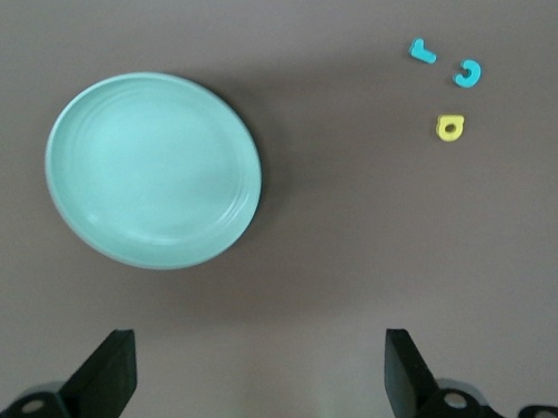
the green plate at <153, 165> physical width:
20 centimeters
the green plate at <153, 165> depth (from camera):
42 centimeters
